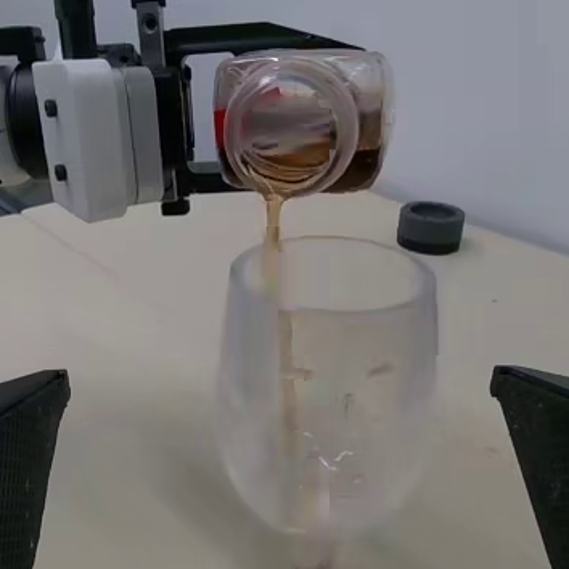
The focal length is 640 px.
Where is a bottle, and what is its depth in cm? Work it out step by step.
Position in the image: (302, 116)
Endpoints: (215, 126), (392, 119)
Size in pixels = √((392 − 215)² + (126 − 119)²) = 177 px
Physical size ≈ 5.8 cm
Distance = focal length × physical size ÷ size in pixels = 640 × 5.8 ÷ 177 = 21.0 cm
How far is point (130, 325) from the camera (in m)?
0.50
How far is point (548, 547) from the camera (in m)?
0.09
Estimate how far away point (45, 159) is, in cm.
25.1
